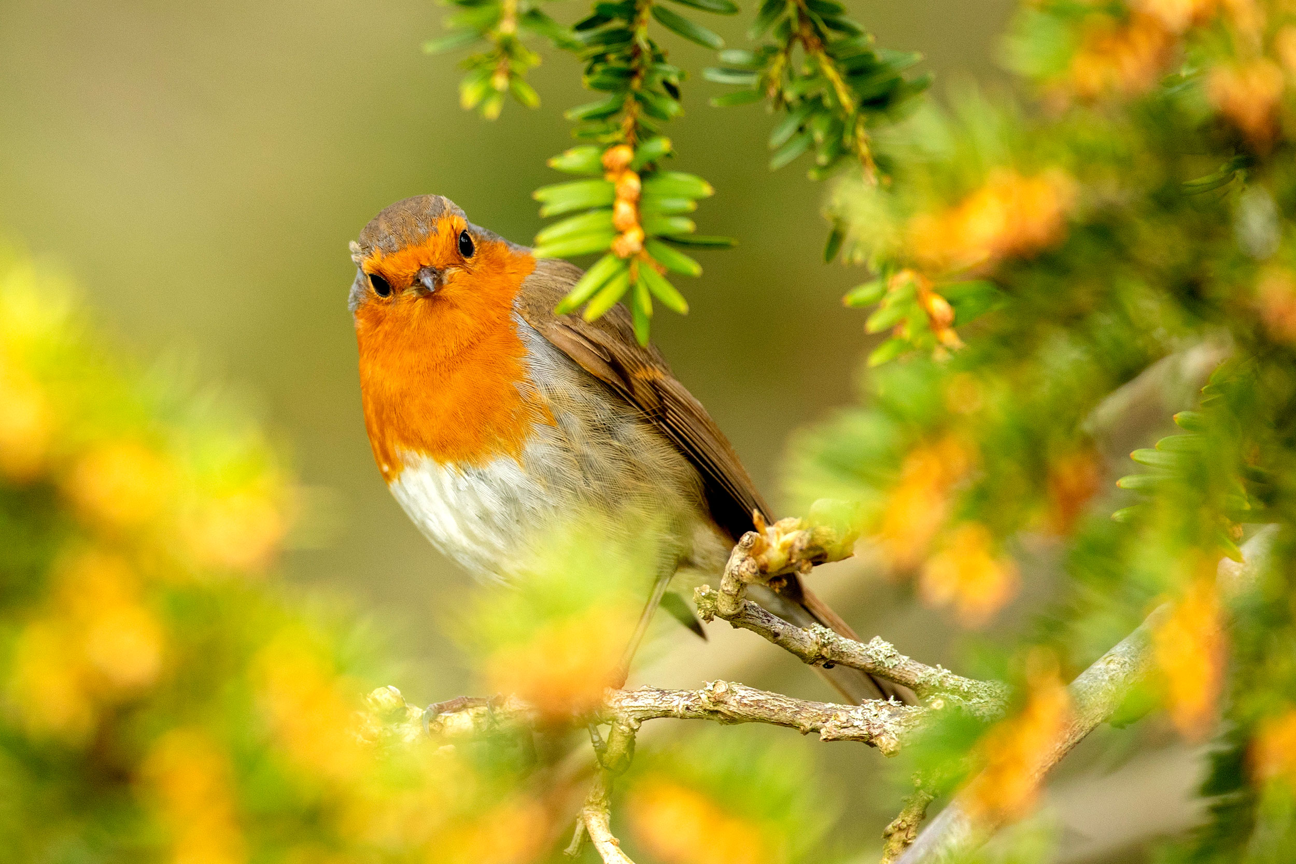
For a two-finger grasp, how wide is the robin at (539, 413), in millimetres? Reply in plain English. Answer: Measured across, the robin at (539, 413) comes to 54 mm.
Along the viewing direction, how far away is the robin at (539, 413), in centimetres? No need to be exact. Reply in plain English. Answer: The depth of the robin at (539, 413) is 29 cm.
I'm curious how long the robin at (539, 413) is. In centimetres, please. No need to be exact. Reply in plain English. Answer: The actual length of the robin at (539, 413) is close to 13 cm.
